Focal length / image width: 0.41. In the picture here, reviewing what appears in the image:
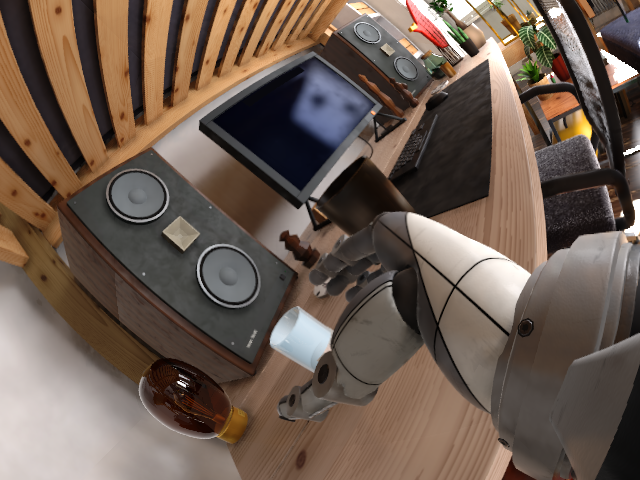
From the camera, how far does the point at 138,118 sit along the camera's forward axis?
0.843m

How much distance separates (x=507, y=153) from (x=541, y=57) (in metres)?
1.046

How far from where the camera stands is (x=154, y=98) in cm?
76.0

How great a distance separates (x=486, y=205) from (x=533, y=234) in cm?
10.0

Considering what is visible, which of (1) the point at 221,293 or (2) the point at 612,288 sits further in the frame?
(1) the point at 221,293

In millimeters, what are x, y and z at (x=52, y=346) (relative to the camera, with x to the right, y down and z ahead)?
(-894, 356, 495)

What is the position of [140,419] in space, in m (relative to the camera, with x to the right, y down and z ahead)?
(-0.605, 0.605, 0.591)

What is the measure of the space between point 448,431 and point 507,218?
232 millimetres

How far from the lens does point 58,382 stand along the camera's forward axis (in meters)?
0.427

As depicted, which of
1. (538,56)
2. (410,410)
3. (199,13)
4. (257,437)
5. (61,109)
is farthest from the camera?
(538,56)

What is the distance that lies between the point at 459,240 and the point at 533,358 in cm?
4.9

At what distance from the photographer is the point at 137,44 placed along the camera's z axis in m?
0.484

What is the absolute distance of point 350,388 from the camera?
0.299 feet

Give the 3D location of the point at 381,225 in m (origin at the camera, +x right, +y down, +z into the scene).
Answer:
(0.029, -0.007, 0.122)

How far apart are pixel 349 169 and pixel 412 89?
1.223 m

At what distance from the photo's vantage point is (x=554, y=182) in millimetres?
342

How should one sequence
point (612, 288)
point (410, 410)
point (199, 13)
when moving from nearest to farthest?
point (612, 288)
point (410, 410)
point (199, 13)

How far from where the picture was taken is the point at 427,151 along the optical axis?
0.591 meters

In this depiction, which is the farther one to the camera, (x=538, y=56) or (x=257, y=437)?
(x=538, y=56)

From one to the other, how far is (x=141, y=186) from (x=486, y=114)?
2.633 feet

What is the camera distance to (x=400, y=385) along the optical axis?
224 mm

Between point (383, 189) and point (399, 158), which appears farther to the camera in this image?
point (399, 158)

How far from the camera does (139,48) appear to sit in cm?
50.5
